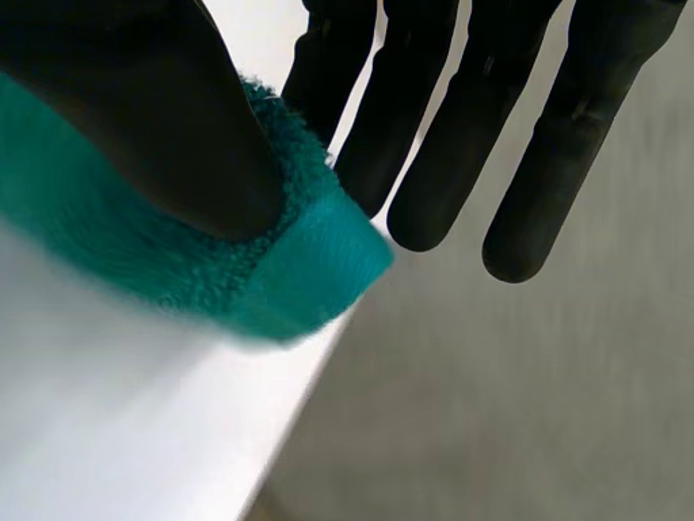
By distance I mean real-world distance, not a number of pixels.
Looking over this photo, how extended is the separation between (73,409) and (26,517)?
1.56 inches

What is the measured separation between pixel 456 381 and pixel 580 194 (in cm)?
36.7

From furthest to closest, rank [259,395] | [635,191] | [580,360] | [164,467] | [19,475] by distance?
[580,360] > [635,191] > [259,395] > [164,467] > [19,475]

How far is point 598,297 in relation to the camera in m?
0.704

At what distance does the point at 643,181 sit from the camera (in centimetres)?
61.2

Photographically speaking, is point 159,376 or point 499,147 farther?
point 499,147

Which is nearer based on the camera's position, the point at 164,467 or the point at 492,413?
the point at 164,467

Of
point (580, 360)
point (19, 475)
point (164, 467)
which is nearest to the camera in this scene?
point (19, 475)

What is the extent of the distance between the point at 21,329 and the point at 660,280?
2.280 ft

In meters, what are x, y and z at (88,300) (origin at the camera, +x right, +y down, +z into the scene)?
(-0.109, 0.017, 0.225)

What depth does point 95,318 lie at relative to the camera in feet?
0.740

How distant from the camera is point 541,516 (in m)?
0.957

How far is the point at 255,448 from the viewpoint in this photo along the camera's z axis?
11.40 inches

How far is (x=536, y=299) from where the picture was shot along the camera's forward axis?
28.97 inches

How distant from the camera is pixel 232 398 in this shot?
0.931ft

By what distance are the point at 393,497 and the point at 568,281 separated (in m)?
0.616

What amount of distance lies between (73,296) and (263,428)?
0.426 ft

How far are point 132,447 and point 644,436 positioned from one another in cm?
80.2

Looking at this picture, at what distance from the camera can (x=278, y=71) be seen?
404 mm

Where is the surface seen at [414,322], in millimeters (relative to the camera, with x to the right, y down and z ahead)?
(104, 95, 826)

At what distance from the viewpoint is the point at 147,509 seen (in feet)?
0.741

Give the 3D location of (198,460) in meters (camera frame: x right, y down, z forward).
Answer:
(-0.071, 0.096, 0.255)

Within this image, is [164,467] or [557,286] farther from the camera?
[557,286]
